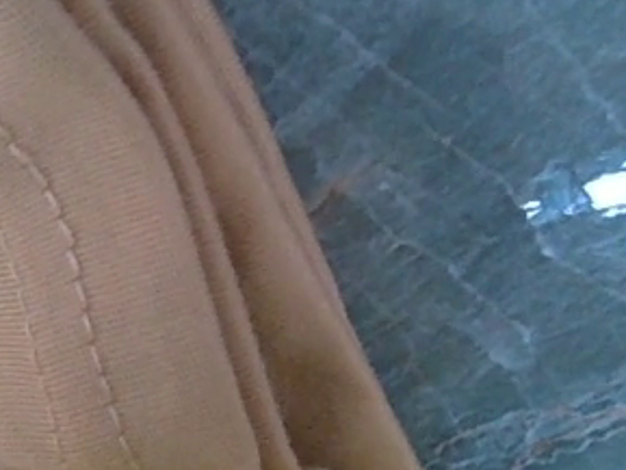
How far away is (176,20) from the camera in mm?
68

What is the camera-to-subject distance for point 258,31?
7.2 cm

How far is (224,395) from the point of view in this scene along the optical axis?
2.94 inches

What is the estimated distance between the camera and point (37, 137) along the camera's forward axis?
6.6cm

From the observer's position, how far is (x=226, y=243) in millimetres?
76

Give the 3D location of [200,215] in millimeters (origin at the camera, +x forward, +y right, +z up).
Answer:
(72, -10, 2)

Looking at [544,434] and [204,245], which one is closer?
[204,245]

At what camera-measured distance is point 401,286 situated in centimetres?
8.4

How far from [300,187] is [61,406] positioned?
0.100ft

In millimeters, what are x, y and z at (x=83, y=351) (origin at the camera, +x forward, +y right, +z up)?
(74, -21, -11)

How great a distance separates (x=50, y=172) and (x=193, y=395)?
23mm

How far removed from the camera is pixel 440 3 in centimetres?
7.2

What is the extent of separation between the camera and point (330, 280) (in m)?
0.082

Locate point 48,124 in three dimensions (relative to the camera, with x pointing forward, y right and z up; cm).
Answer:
(6.5, -2.1, 0.9)

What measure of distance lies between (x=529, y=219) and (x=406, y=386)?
0.070 feet

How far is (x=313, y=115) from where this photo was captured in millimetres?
75

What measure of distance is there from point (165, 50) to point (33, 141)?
1.3 cm

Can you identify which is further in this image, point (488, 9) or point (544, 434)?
point (544, 434)
